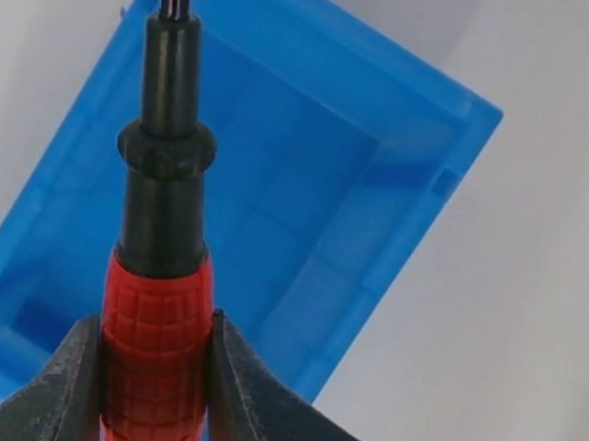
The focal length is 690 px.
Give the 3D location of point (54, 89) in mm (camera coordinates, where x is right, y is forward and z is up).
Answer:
(-135, 372, 74)

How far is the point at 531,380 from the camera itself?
0.42 m

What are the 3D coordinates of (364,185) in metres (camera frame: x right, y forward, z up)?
(0.036, 0.385, 0.018)

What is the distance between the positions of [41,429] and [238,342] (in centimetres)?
4.6

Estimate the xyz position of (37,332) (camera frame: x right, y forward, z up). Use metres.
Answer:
(-0.149, 0.375, -0.065)

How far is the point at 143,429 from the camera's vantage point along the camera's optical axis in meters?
0.08

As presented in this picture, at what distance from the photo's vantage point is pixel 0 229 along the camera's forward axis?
10.42 inches

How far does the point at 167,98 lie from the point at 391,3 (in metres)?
0.32

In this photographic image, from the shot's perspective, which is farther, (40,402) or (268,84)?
(268,84)

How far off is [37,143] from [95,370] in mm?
292

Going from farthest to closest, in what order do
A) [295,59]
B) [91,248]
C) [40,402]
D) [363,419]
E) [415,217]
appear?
[363,419], [91,248], [295,59], [415,217], [40,402]

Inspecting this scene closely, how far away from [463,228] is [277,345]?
0.13 m

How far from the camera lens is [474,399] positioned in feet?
1.38

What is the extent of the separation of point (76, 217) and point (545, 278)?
10.68 inches

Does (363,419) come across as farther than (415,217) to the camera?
Yes

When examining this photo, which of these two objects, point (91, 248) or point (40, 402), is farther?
point (91, 248)

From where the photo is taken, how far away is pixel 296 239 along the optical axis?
399 millimetres

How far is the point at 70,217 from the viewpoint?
0.37 m

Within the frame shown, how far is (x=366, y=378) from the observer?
409 millimetres

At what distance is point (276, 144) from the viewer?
394 mm

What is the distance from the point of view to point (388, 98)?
321 mm

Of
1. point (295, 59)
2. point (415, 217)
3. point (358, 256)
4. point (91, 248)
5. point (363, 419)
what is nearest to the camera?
point (415, 217)

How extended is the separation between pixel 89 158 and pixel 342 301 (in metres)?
0.14
